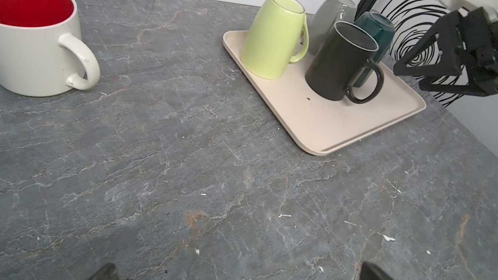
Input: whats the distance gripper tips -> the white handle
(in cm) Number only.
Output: 25.6
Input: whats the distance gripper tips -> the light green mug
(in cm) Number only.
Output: 34.2
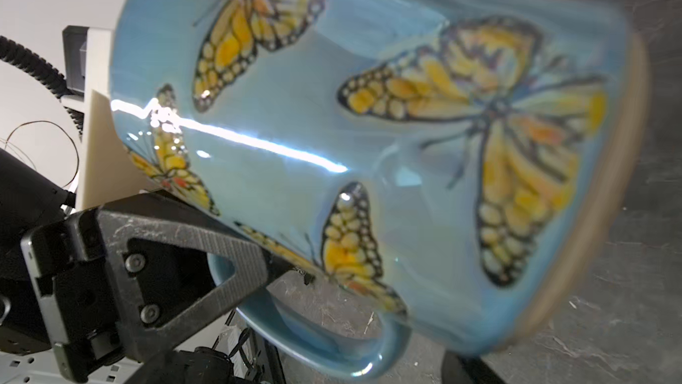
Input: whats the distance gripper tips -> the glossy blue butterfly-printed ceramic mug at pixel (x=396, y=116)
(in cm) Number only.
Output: 7.0
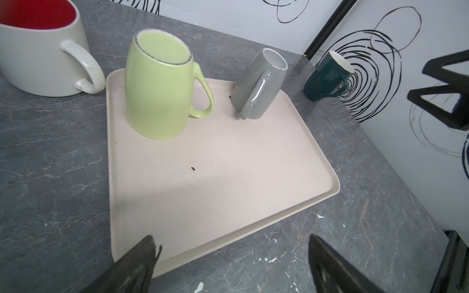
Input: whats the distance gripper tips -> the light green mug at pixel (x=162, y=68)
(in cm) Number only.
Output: 15.8
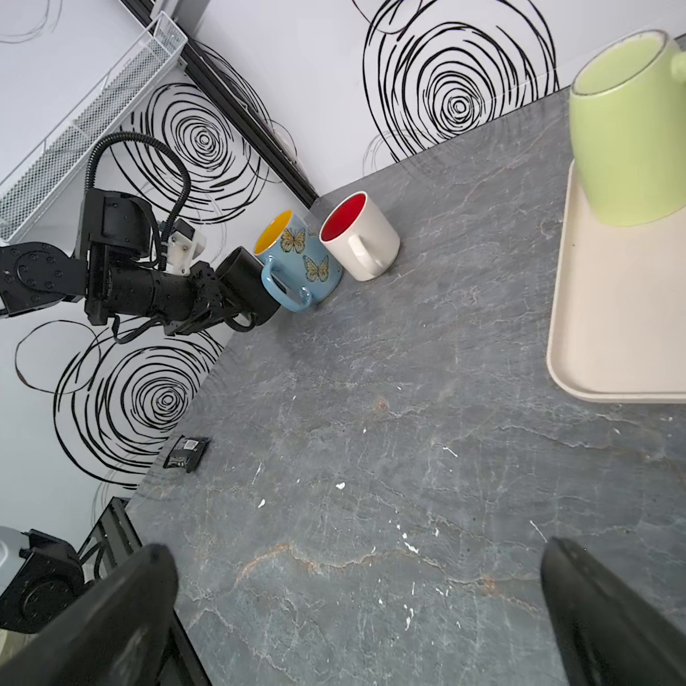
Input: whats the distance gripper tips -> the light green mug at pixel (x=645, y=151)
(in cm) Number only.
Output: 31.7
